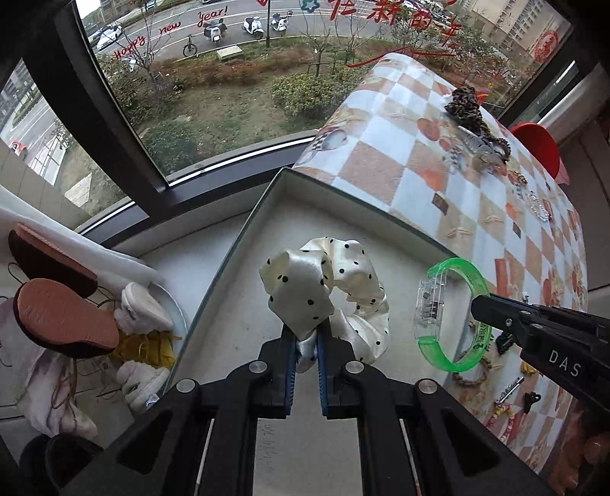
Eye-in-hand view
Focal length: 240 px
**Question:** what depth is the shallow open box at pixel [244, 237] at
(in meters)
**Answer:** That's 0.172 meters.

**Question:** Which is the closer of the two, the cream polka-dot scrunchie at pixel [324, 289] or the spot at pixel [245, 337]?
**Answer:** The cream polka-dot scrunchie at pixel [324, 289] is closest.

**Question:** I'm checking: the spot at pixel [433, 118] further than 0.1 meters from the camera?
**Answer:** yes

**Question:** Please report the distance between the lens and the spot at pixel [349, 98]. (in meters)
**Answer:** Close to 0.291 meters.

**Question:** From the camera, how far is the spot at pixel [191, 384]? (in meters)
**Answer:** Maybe 0.064 meters.

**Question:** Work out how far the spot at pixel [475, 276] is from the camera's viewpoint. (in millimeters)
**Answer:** It's 145 millimeters away.

